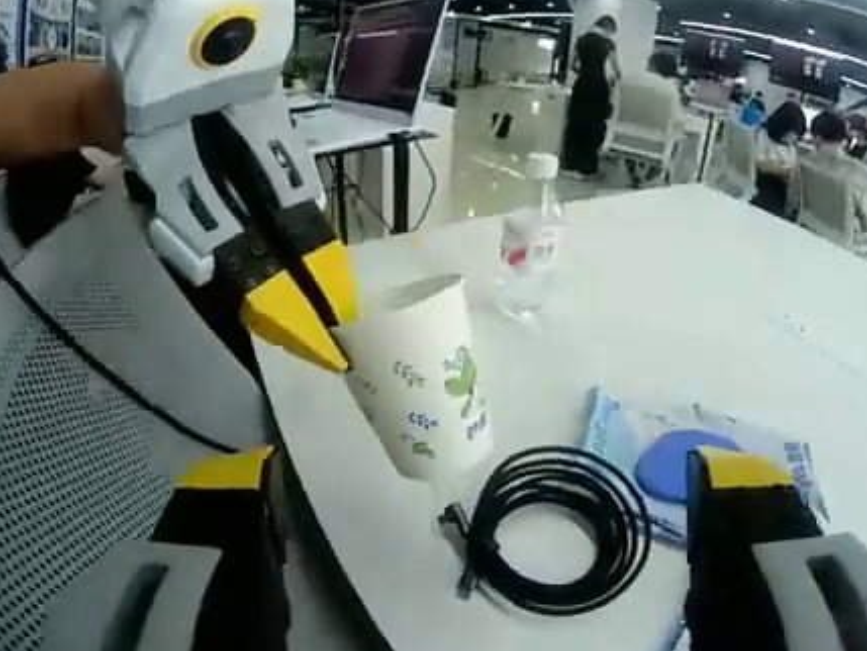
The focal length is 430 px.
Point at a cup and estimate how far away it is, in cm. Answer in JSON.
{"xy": [417, 375], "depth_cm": 16.4}
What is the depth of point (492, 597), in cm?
20.1
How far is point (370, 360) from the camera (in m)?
0.161
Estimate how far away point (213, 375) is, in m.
0.269
